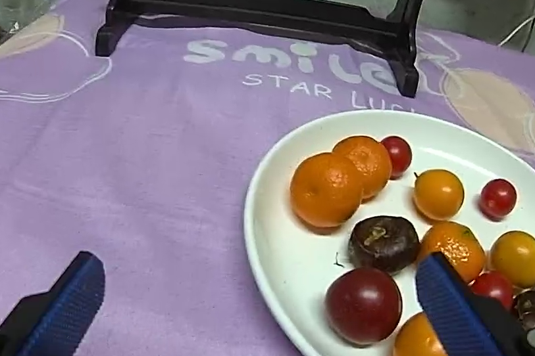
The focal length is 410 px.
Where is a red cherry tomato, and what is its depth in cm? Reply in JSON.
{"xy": [497, 196], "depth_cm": 26.2}
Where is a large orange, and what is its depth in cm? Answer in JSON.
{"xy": [326, 182], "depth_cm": 23.3}
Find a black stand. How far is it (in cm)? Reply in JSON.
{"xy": [388, 37], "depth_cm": 46.1}
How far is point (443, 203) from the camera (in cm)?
25.1
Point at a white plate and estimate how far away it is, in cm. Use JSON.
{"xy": [293, 262], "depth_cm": 22.5}
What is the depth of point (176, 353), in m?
0.176
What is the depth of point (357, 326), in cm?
17.1
